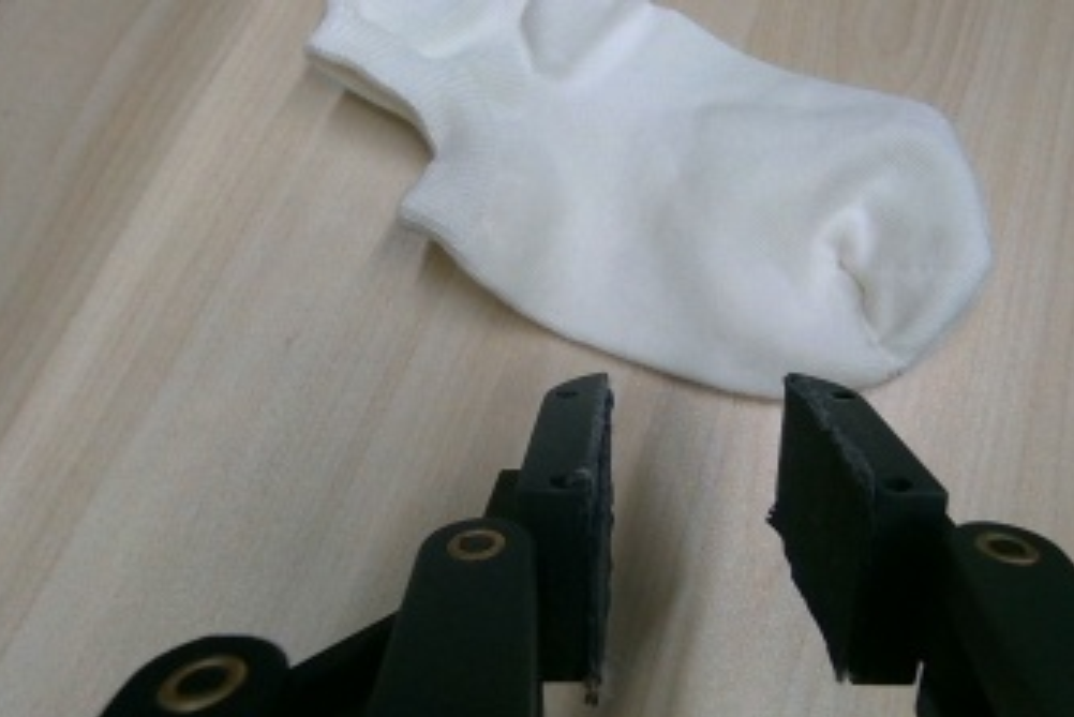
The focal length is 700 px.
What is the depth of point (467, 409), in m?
0.136
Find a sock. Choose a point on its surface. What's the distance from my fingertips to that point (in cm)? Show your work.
Where the fingertips would meet: at (696, 432), depth ~ 11.4 cm
Sock: at (709, 207), depth ~ 15.5 cm
Forward = object depth - fingertip depth = 15.5 - 11.4 = 4.1 cm
Right of the fingertips ~ 0.6 cm
Down from the fingertips ~ -4.7 cm
Straight-line distance = sqrt(forward**2 + right**2 + down**2) = sqrt(4.1**2 + 0.6**2 + (-4.7)**2) = 6.3 cm
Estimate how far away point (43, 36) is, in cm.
14.3
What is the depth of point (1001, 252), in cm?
16.5
